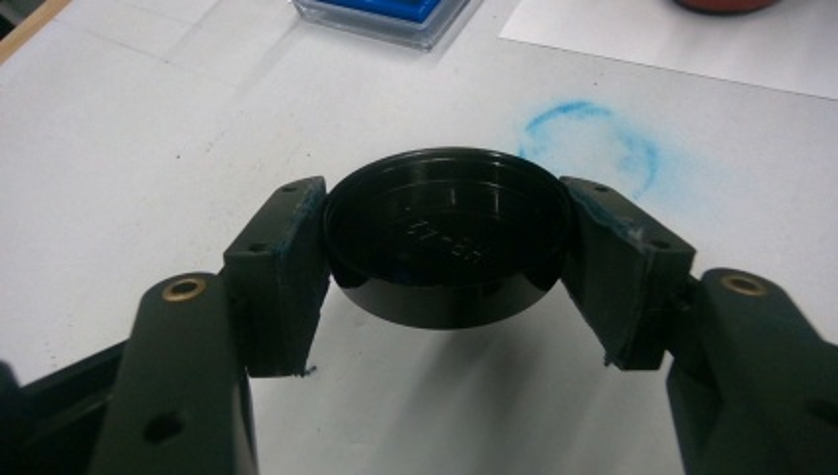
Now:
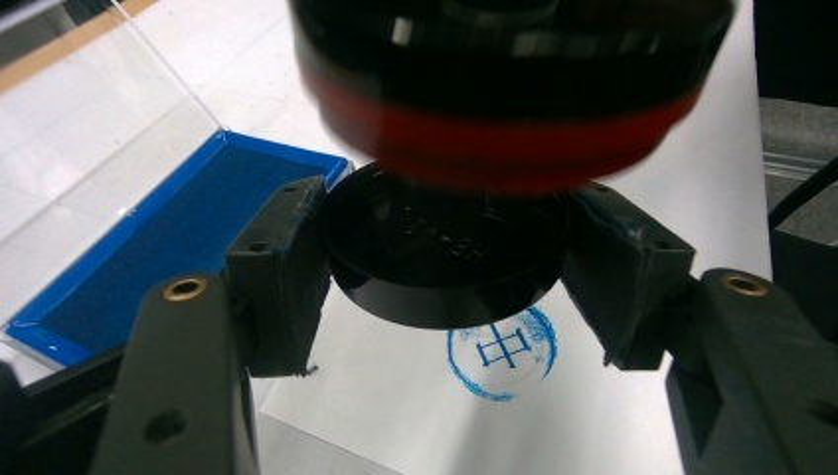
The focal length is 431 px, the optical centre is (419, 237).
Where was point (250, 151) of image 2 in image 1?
out of view
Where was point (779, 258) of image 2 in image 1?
out of view
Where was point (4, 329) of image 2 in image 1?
out of view
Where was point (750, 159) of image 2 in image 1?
out of view
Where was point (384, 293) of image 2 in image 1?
on the gripper
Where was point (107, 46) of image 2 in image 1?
out of view
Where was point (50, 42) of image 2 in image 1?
out of view
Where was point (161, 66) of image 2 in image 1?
out of view
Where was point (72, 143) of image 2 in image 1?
out of view
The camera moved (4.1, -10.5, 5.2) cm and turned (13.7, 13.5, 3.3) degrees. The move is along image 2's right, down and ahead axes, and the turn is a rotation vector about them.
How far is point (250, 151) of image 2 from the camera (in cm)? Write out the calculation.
Same point in image 1: out of view, so can't triangulate
Depth ≈ 22.8 cm
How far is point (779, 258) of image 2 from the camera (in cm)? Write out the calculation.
Same point in image 1: out of view, so can't triangulate
Depth ≈ 22.6 cm
